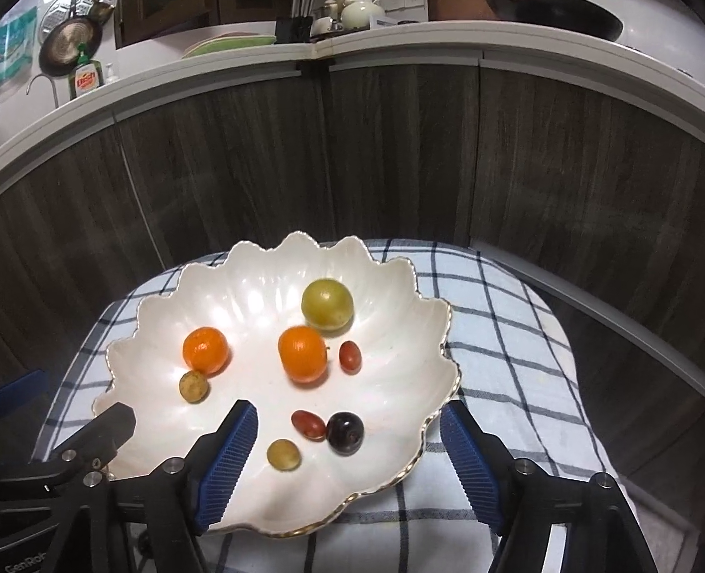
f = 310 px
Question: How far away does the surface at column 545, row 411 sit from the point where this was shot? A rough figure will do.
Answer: 0.20 meters

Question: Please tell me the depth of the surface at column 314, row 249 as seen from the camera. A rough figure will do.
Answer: 0.31 meters

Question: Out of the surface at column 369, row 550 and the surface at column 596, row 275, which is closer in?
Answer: the surface at column 369, row 550

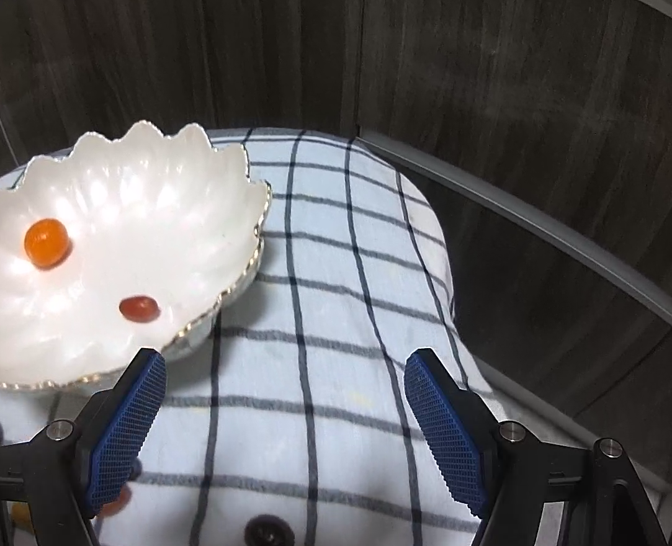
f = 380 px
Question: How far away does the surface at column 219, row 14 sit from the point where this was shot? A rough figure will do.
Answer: 0.58 meters

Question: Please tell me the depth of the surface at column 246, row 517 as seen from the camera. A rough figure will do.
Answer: 0.18 meters

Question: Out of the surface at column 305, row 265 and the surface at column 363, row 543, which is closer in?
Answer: the surface at column 363, row 543

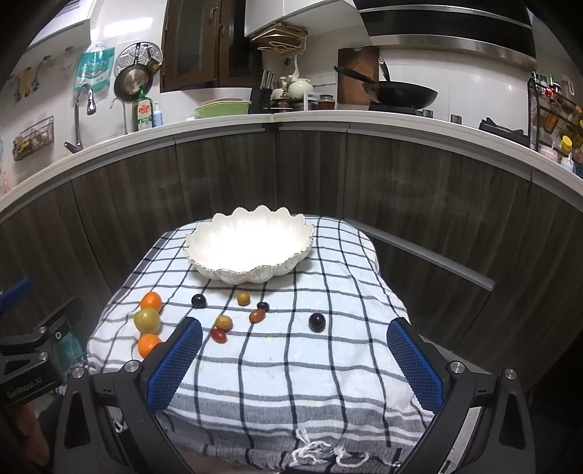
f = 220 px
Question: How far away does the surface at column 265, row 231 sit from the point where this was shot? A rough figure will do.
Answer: 0.58 meters

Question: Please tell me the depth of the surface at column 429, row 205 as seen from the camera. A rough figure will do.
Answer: 0.55 meters

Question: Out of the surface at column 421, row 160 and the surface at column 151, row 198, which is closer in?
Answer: the surface at column 421, row 160

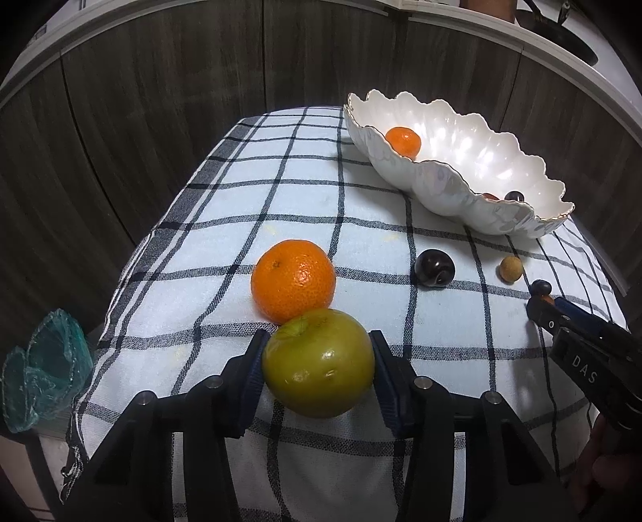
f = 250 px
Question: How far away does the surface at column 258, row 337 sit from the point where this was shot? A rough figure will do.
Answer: 0.10 meters

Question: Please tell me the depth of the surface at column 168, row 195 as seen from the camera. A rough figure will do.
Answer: 0.46 meters

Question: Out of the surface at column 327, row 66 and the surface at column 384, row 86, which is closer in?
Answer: the surface at column 327, row 66

